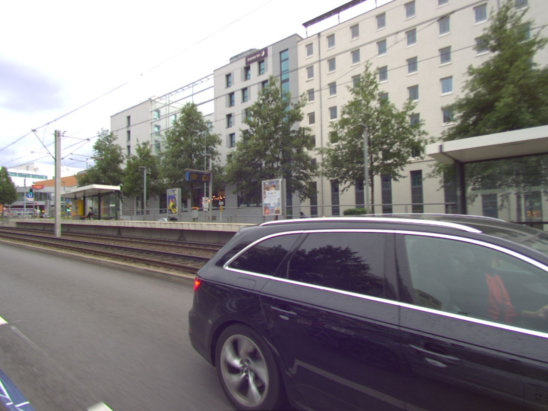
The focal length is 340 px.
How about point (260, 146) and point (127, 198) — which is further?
point (127, 198)

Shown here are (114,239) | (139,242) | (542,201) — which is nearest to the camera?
(542,201)

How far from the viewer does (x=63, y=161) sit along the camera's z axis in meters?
24.5

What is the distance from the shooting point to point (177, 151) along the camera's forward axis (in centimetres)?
4103

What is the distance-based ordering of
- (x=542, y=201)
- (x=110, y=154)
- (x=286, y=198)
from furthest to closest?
(x=110, y=154) > (x=286, y=198) > (x=542, y=201)

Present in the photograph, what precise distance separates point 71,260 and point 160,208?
5369 centimetres

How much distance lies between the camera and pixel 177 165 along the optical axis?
41411 mm

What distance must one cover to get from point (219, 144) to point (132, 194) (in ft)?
70.6

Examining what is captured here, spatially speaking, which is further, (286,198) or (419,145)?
(419,145)

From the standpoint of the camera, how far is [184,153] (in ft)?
135

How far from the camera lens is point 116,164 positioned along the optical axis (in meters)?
57.6

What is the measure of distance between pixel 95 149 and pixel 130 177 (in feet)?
49.7

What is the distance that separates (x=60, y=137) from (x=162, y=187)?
26131mm

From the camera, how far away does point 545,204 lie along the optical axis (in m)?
10.8

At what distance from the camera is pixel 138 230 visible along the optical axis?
2434 centimetres

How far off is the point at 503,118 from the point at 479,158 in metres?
9.34

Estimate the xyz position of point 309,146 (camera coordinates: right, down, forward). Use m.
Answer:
(3.37, -5.52, 32.87)

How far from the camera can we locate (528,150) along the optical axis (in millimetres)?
10709

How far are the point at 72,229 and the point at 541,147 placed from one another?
35.3 meters

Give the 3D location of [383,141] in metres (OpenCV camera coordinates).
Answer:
(8.83, -5.06, 27.86)

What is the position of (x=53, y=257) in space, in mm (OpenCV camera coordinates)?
(-7330, 1677, 11167)

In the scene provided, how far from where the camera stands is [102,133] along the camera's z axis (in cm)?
5918
